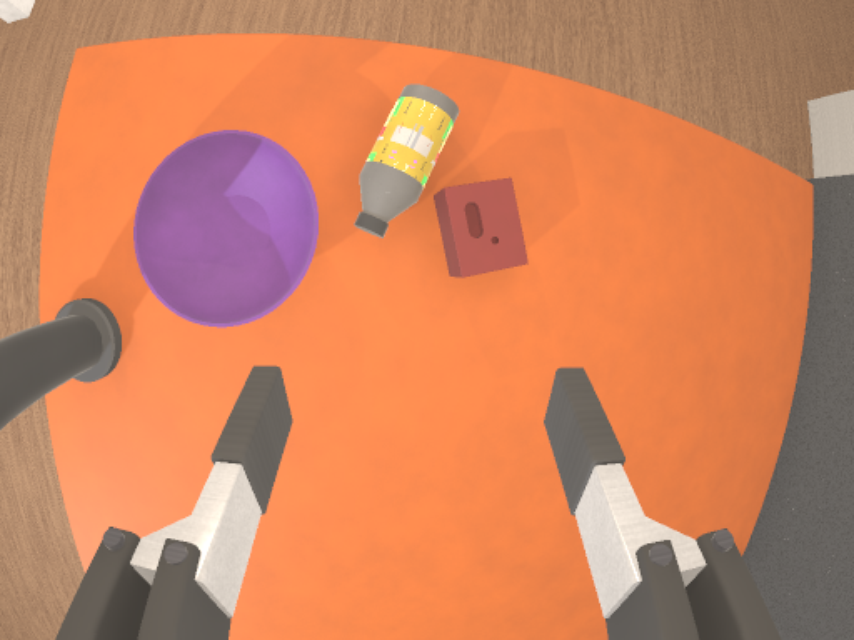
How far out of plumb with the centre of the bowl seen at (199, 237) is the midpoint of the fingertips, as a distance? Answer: ~14.9 centimeters.
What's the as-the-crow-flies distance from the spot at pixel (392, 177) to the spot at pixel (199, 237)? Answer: ~20.3 centimeters.
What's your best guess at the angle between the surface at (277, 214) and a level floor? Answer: ~30°.
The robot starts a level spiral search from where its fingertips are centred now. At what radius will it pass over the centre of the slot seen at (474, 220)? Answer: ~12.4 centimeters.
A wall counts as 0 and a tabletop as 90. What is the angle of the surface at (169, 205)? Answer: ~46°.
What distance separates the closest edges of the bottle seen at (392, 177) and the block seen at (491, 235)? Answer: ~1.5 centimeters.
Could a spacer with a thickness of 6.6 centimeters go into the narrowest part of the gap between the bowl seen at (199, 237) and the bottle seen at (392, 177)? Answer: No.
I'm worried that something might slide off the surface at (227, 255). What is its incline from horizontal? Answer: ~0°.
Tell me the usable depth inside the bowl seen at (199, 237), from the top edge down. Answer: ~5.3 centimeters.
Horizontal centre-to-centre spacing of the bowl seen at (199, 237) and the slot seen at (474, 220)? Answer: ~22.8 centimeters.
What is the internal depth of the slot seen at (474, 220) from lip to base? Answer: ~1.0 centimeters.
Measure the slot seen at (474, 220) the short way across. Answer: ~1.4 centimeters.
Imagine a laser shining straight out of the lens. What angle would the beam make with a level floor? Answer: ~77°.
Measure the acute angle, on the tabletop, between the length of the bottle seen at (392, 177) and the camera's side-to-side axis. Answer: ~66°.
